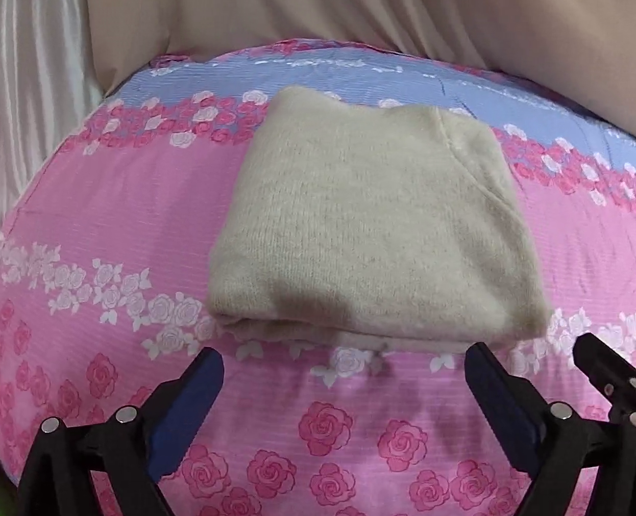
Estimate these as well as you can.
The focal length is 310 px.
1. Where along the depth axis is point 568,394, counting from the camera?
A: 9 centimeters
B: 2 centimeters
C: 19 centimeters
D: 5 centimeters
C
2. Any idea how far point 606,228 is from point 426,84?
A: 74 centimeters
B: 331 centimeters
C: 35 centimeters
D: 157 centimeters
C
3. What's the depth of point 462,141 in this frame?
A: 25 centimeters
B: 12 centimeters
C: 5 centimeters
A
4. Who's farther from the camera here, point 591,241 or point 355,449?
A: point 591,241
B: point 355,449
A
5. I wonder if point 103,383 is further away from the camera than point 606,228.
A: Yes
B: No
B
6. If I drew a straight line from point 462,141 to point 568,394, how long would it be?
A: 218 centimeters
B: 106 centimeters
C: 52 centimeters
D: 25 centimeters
D
